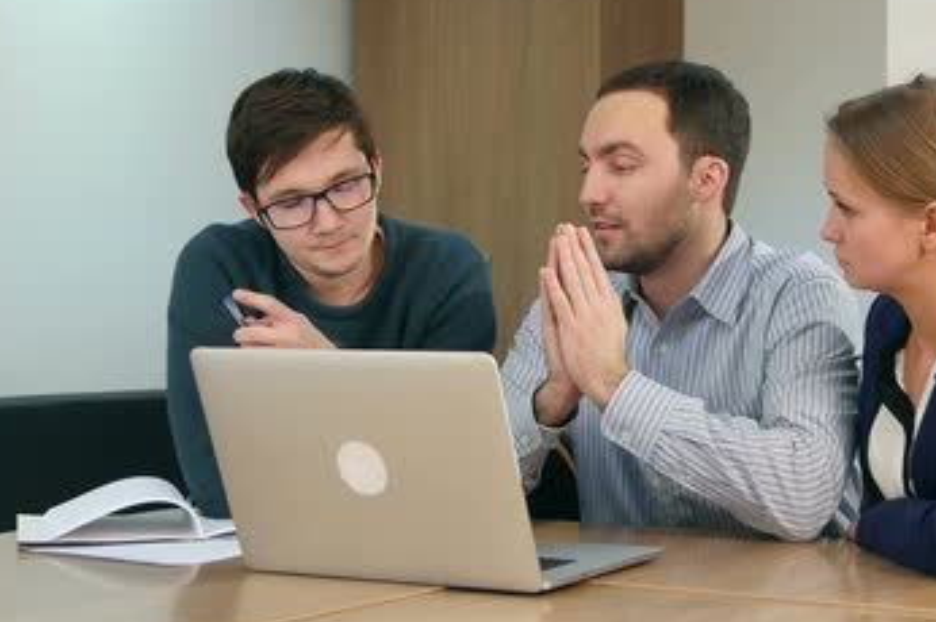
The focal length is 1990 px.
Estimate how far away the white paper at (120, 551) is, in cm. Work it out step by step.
Opposite edges: (32, 551), (239, 541)
True size ≈ 24.4 cm
Size in the image = √((239 - 32)² + (551 - 541)²) = 207 px
Depth = focal length · true size / size in the image = 1990 · 24.4 / 207 = 234.6 cm
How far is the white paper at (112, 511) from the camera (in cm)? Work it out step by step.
Opposite edges: (15, 533), (233, 524)
True size ≈ 26.7 cm
Size in the image = √((233 - 15)² + (533 - 524)²) = 218 px
Depth = focal length · true size / size in the image = 1990 · 26.7 / 218 = 243.7 cm
